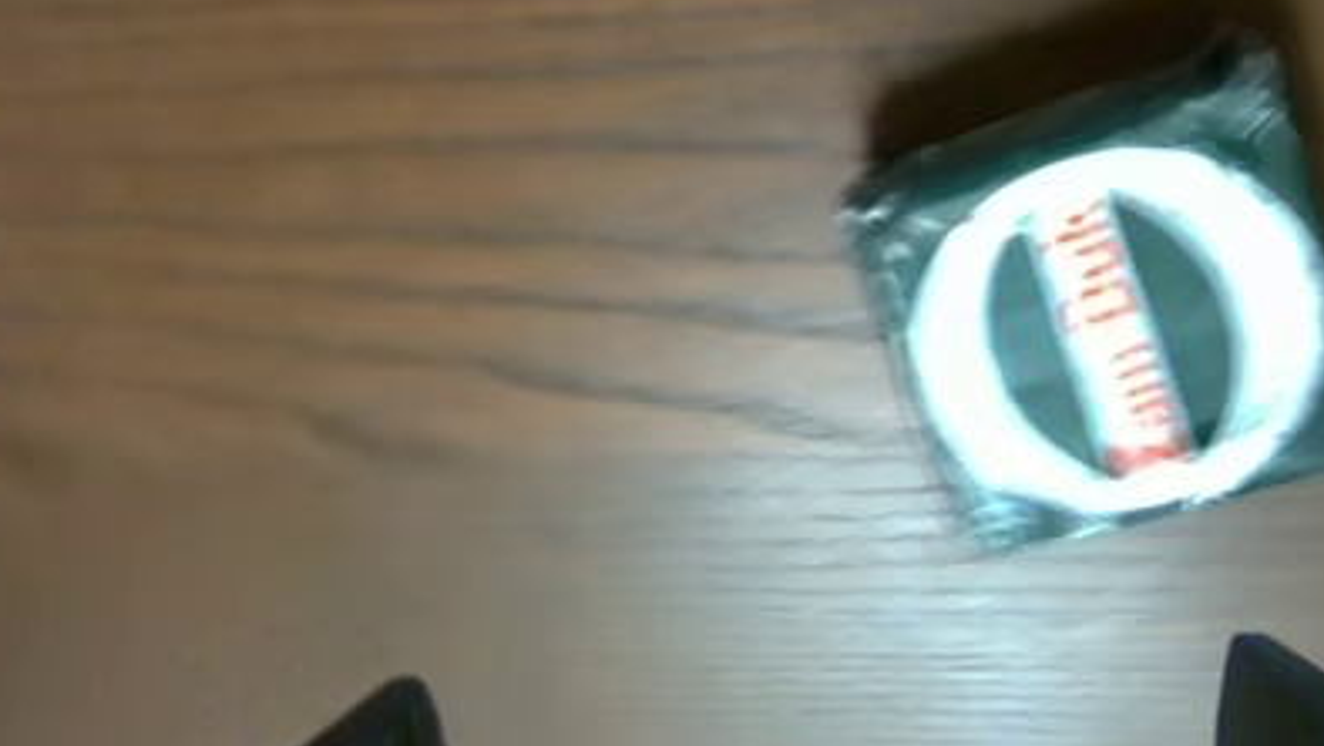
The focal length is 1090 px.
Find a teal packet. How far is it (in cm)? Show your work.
Pixel: (1100, 267)
Edges: (1049, 109), (1196, 506)
Size in the image = √((1196 − 1049)² + (506 − 109)²) = 423 px
Physical size ≈ 6.4 cm
Distance = focal length × physical size / size in the image = 1090 × 6.4 / 423 = 16.5 cm
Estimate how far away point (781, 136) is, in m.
0.18
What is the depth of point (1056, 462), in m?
0.17
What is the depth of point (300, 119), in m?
0.19
